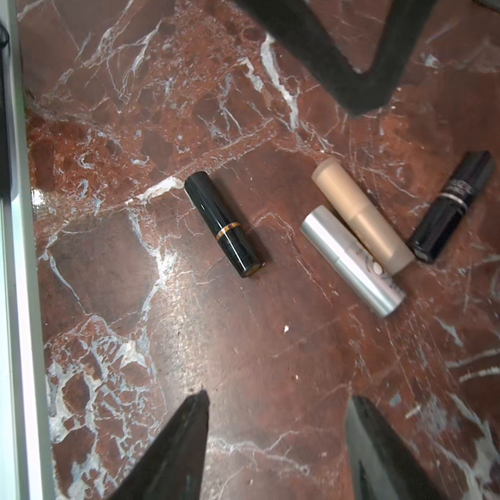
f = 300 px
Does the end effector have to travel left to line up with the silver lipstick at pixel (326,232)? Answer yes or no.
no
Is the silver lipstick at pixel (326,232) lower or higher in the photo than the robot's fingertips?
The silver lipstick at pixel (326,232) is higher in the photo.
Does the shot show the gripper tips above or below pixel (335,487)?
In the shot, the gripper tips are above pixel (335,487).
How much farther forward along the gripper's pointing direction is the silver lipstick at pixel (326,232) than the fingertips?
The silver lipstick at pixel (326,232) is 11.1 cm ahead.
